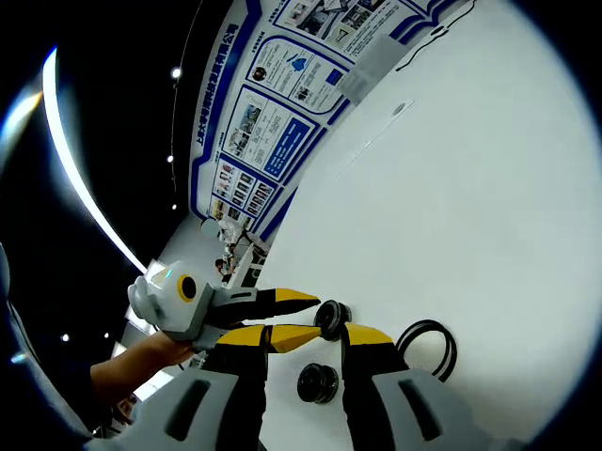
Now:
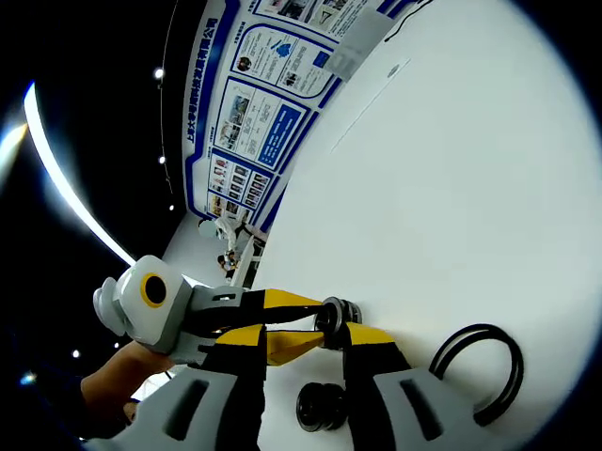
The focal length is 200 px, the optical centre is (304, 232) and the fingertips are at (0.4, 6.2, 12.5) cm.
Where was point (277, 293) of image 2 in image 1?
[286, 291]
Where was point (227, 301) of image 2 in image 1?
[244, 297]
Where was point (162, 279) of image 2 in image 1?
[193, 280]
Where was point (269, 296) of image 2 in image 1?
[279, 293]
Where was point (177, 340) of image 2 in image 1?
[201, 330]
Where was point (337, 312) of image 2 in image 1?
[334, 311]
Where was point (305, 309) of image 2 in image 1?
[307, 302]
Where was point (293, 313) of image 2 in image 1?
[298, 306]
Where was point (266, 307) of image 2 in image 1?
[278, 301]
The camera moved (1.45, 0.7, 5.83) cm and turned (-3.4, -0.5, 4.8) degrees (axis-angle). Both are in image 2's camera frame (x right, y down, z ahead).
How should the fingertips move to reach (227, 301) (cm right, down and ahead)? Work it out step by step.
Match in image 1: (244, 297)
Lens distortion: too large to triangulate
Depth by eye ≈ 16.0 cm
Right of the camera ≈ -6.9 cm
Down from the camera ≈ 6.1 cm
From the fingertips = (right, down, depth) − fingertips = (-6.9, 6.1, 16.0) − (0.4, 6.2, 12.5) = (-7.3, -0.1, 3.5) cm
Between the fingers? no
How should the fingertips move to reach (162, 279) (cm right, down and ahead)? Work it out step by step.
Match in image 1: (193, 280)
Lens distortion: too large to triangulate
Depth by eye ≈ 13.4 cm
Right of the camera ≈ -12.1 cm
Down from the camera ≈ 4.0 cm
From the fingertips = (right, down, depth) − fingertips = (-12.1, 4.0, 13.4) − (0.4, 6.2, 12.5) = (-12.5, -2.2, 0.9) cm
Between the fingers? no
